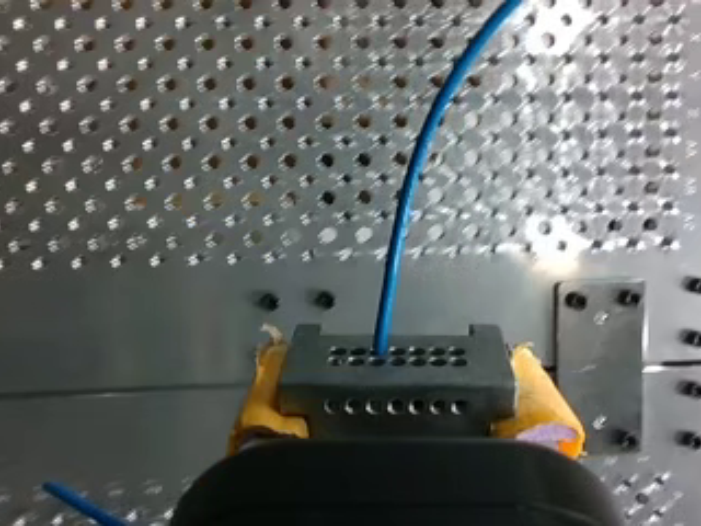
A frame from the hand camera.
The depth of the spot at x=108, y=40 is 347 mm.
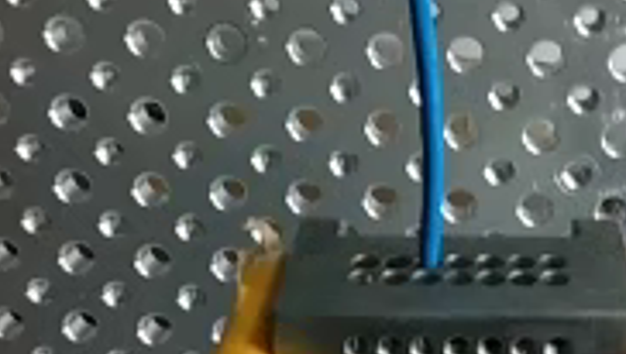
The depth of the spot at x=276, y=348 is 127 mm.
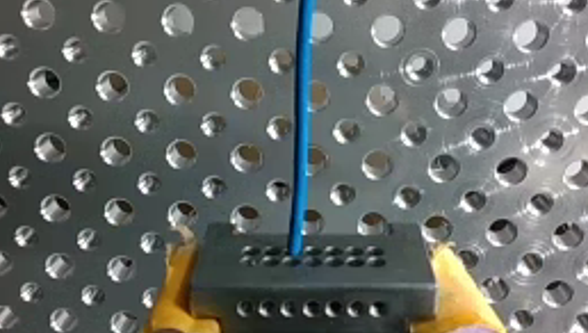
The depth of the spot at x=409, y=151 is 207 mm.
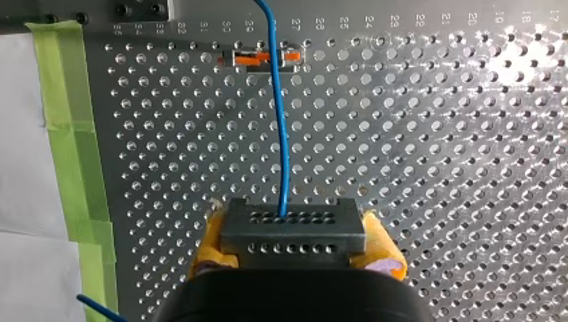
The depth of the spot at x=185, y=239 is 409 mm.
